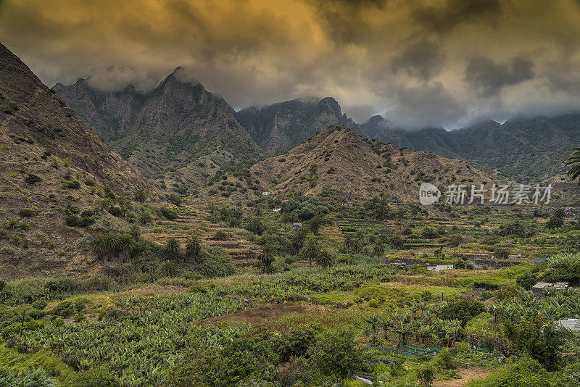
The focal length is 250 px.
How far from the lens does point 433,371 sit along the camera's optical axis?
15.7 metres

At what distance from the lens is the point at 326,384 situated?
50.1 feet

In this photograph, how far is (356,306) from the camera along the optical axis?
3584cm

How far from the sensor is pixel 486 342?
20.6 m

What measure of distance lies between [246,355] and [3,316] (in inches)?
1179

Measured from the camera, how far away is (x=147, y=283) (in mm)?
47562

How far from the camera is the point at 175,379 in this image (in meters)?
15.7

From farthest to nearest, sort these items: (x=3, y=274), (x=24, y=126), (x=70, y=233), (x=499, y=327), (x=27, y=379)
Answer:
(x=24, y=126) > (x=70, y=233) > (x=3, y=274) > (x=499, y=327) > (x=27, y=379)

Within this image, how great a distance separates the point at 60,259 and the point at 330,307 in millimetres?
49894

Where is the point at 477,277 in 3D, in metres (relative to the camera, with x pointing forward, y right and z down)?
(49.41, 37.37, 16.70)

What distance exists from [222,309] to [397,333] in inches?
872

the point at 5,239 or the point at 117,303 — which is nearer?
the point at 117,303

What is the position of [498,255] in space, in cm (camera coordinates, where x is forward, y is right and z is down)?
(6912, 5815, 1729)

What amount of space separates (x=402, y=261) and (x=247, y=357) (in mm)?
61800

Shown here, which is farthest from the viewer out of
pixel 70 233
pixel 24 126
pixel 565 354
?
pixel 24 126

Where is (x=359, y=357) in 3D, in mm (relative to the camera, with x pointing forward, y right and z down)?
(17922, 5061, 11878)

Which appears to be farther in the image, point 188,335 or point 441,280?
point 441,280

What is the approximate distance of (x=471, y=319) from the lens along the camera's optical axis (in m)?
27.5

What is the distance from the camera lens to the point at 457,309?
2867 centimetres

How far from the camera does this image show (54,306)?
31.6 m

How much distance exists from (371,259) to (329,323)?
4879cm

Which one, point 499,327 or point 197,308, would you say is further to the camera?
point 197,308

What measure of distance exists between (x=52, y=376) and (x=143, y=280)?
32129 millimetres
